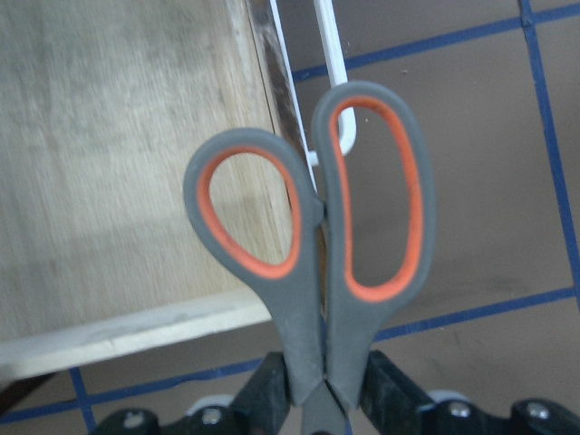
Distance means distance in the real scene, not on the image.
the spot at pixel (111, 294) / the spot at pixel (50, 18) distance ... 0.172 metres
measured depth of the spot at pixel (236, 271) ... 0.141 metres
distance camera to the spot at pixel (111, 294) ... 0.265 metres
